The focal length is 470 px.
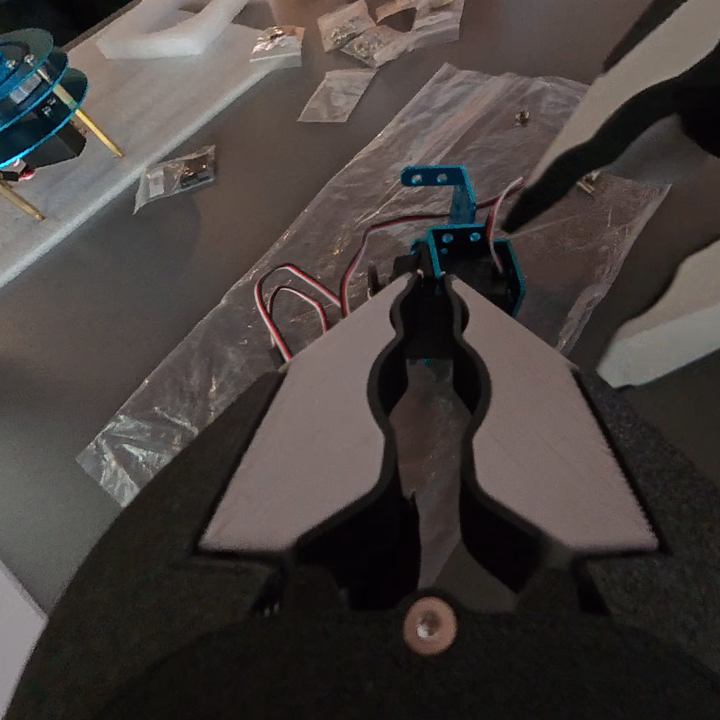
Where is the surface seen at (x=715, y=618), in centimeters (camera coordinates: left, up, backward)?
(-4.3, -3.1, -5.2)

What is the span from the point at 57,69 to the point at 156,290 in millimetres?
170

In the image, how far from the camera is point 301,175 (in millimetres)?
297

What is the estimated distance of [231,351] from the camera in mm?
248

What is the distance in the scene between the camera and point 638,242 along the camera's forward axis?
18.9cm

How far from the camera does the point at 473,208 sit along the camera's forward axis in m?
0.165

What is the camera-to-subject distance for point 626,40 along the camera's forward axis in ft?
0.437

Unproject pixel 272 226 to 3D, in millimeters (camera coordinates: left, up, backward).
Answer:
(48, 81, -283)

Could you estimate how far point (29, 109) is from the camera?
31.1cm

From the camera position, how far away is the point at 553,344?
184 mm

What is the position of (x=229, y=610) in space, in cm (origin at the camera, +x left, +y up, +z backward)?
(1.5, -2.9, -6.3)

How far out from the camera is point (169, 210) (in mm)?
328

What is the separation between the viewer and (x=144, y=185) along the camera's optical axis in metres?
0.348
